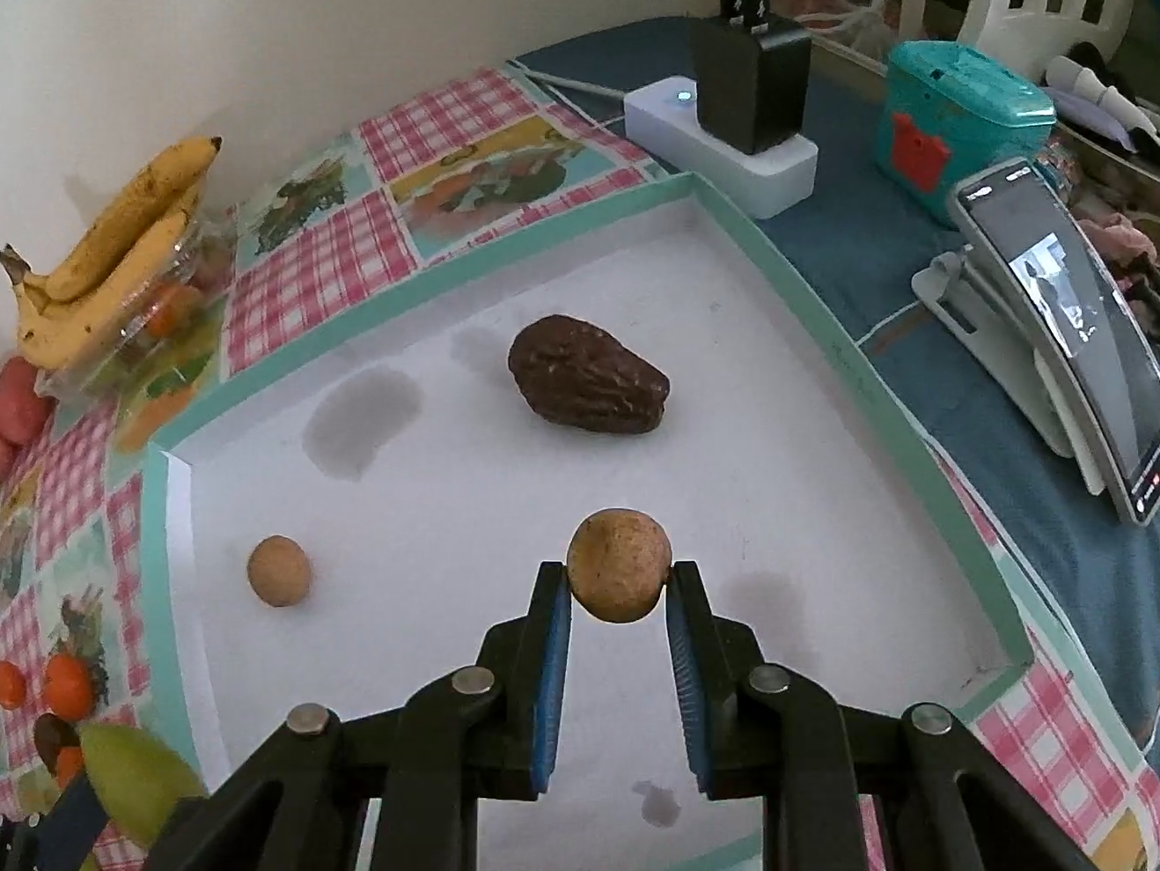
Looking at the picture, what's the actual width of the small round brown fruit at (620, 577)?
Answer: 22 mm.
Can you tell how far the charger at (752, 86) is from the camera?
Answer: 193 mm.
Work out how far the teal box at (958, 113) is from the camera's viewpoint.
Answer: 176 mm.
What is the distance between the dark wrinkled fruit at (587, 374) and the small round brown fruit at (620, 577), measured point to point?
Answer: 81 mm.
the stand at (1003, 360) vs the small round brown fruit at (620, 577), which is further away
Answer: The stand.
